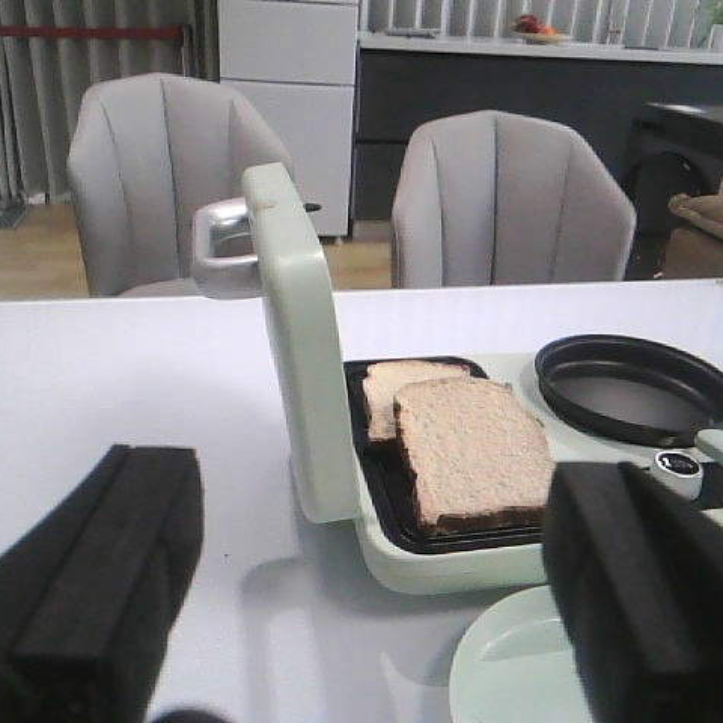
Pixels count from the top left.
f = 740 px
### Give the 3D distance separating the bread at [475, 451] and the black round pan at [633, 390].
~22.4 cm

### What gripper opening do I need for the bread at [475, 451]?
Around 10.0 cm across.

